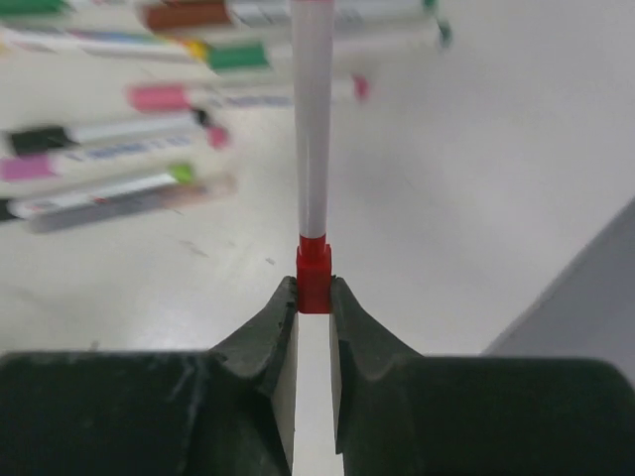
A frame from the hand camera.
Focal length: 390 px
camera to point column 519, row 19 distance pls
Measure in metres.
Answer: Looks like 0.198 m.
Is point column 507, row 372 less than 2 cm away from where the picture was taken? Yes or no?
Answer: No
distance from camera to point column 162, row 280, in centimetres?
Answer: The camera is 24.1 cm from point column 162, row 280.
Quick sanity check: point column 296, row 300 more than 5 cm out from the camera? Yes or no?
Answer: Yes
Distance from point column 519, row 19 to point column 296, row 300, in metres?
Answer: roughly 0.189 m
